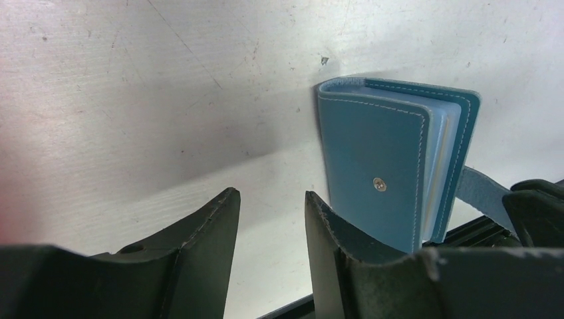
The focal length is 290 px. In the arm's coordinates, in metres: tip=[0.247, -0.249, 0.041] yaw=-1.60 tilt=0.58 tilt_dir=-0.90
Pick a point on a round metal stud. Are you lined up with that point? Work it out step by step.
Round metal stud: at (380, 186)
Going straight down, the gripper lands at: (247, 165)
Offset right in the picture ≈ 0.060 m
Offset up in the picture ≈ -0.003 m
Picture right, in the arm's axes = (cos(yaw), sin(yaw)) = (cos(-1.60), sin(-1.60)) = (-0.029, -1.000)
Picture up, in the arm's axes = (-sin(yaw), cos(yaw)) = (1.000, -0.029)
Move = offset right × picture right + offset up × picture up = 0.060 × (-0.029, -1.000) + (-0.003) × (1.000, -0.029) = (-0.005, -0.060) m
Goal = tip + move = (0.247, -0.249) + (-0.005, -0.060) = (0.242, -0.309) m
Distance to move = √((-0.005)² + (-0.060)²) = 0.060 m
Lined up (within 0.02 m)? 0.060 ≥ 0.02, so no
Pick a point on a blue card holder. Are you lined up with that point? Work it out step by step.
Blue card holder: at (396, 124)
Going straight down, the gripper lands at: (247, 165)
Offset right in the picture ≈ 0.056 m
Offset up in the picture ≈ 0.037 m
Picture right, in the arm's axes = (cos(yaw), sin(yaw)) = (cos(-1.60), sin(-1.60)) = (-0.029, -1.000)
Picture up, in the arm's axes = (-sin(yaw), cos(yaw)) = (1.000, -0.029)
Move = offset right × picture right + offset up × picture up = 0.056 × (-0.029, -1.000) + 0.037 × (1.000, -0.029) = (0.035, -0.057) m
Goal = tip + move = (0.247, -0.249) + (0.035, -0.057) = (0.282, -0.306) m
Distance to move = √(0.035² + (-0.057)²) = 0.067 m
Lined up (within 0.02 m)? 0.067 ≥ 0.02, so no
